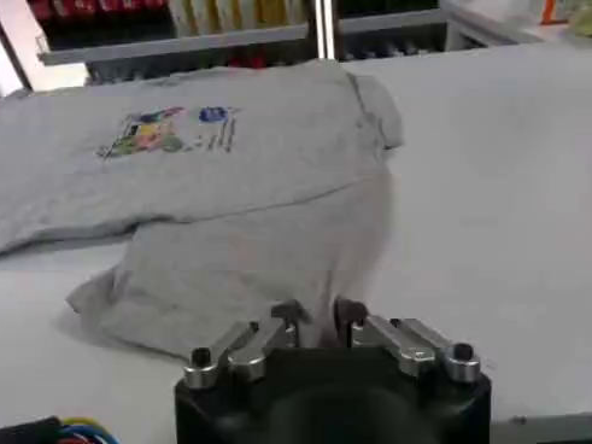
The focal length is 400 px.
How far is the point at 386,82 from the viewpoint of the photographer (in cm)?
49.7

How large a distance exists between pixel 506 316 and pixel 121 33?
1.44 m

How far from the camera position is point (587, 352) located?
0.593 feet

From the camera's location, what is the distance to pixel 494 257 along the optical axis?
23.8 centimetres

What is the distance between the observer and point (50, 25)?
1324 millimetres

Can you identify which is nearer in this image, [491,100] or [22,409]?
[22,409]

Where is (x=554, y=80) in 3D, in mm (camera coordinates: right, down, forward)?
(299, -164, 452)

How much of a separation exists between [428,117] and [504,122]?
2.82 inches

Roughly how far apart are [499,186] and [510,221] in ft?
0.14

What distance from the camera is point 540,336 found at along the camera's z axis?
191mm

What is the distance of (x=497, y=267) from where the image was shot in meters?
0.23

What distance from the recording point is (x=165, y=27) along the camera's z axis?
1311mm

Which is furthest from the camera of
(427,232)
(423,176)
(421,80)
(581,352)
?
(421,80)

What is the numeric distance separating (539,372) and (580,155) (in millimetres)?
225

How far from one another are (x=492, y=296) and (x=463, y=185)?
11.4cm

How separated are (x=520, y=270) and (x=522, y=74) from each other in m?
0.36

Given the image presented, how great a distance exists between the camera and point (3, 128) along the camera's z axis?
519 mm

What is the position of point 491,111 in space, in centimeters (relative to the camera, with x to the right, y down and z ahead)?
(20.0, -11.3, 40.2)

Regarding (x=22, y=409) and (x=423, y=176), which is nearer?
(x=22, y=409)

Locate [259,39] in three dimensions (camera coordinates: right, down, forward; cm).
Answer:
(-11.4, -58.2, 128.7)

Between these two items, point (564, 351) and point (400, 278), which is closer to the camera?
point (564, 351)

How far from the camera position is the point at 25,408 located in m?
0.20

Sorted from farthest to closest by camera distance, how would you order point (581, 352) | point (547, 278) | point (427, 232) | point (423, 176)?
point (423, 176) → point (427, 232) → point (547, 278) → point (581, 352)
